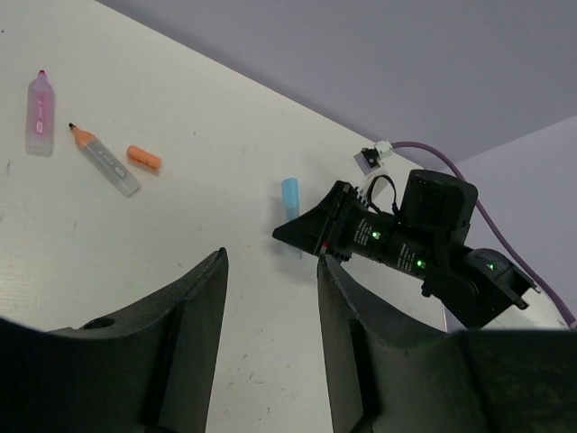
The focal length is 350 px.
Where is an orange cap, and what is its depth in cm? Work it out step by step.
Position in the image: (143, 158)
Edges: (126, 150), (160, 166)
Size in the image = √((160 - 126)² + (166 - 150)²) = 38 px
Real size ≈ 4.4 cm
Depth = focal length · real size / size in the image = 350 · 4.4 / 38 = 40.5 cm
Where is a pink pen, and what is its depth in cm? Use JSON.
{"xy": [40, 101], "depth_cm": 38.7}
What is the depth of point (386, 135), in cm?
78.3
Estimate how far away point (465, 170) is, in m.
0.866
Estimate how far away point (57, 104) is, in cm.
40.8
